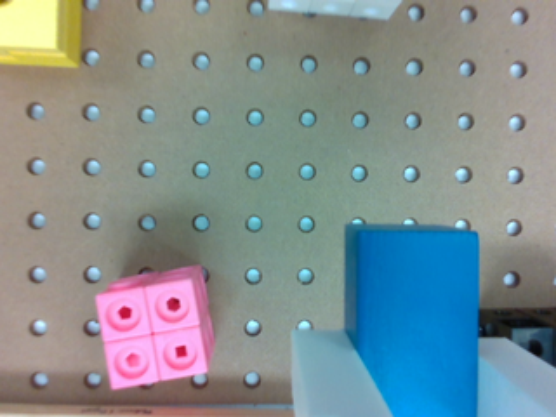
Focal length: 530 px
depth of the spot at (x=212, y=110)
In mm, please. 247 mm
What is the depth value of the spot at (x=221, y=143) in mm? 247 mm
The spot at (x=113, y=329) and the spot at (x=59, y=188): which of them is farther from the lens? the spot at (x=59, y=188)
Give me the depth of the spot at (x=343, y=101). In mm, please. 249 mm
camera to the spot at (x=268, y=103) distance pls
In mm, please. 248 mm
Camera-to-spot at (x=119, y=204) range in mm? 246 mm
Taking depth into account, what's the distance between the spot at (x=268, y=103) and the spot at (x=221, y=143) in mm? 29 mm
